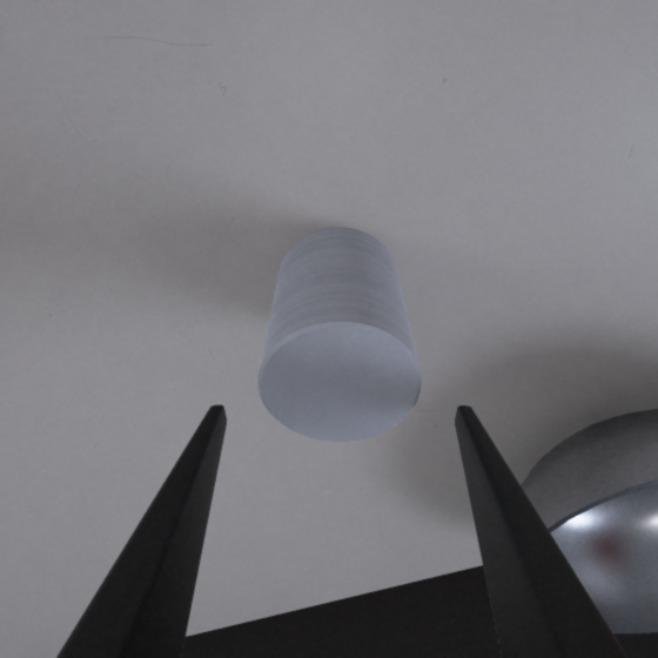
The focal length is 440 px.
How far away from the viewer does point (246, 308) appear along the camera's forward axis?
0.561 ft

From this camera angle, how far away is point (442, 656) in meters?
0.503

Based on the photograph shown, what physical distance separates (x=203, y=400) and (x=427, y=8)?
6.53 inches

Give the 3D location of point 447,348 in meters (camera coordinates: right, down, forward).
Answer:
(0.049, 0.008, 0.182)

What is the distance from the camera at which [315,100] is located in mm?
128

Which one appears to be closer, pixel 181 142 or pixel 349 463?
pixel 181 142

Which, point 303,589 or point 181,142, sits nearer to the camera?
point 181,142

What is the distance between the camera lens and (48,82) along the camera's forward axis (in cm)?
12.6

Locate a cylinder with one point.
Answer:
[338,340]

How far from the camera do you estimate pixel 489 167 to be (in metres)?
0.139

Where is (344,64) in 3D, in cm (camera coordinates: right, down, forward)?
(0.4, -7.3, 12.3)

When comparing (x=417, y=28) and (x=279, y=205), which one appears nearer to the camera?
(x=417, y=28)

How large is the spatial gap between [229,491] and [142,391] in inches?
3.19

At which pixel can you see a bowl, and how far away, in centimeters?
[612, 528], 24.1 centimeters

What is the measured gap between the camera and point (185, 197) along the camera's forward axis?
145 millimetres

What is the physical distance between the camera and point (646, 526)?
237 millimetres

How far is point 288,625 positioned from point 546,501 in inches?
23.18

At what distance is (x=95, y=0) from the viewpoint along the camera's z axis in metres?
0.115

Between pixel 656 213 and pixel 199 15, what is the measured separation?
0.153 m
